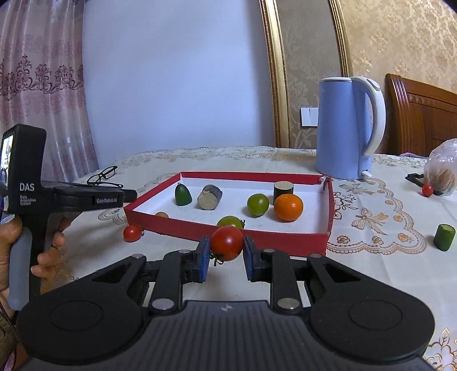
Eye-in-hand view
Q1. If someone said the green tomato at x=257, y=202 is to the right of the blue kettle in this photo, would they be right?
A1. No

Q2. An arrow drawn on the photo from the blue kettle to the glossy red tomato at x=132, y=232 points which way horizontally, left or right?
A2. Left

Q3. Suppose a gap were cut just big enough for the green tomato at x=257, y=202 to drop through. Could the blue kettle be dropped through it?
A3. No

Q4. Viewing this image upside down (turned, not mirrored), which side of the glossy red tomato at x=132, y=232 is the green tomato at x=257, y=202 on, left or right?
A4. Left

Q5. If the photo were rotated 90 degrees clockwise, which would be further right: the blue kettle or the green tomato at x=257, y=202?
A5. The blue kettle

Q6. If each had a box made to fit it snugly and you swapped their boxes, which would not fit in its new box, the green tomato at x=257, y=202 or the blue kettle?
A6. The blue kettle

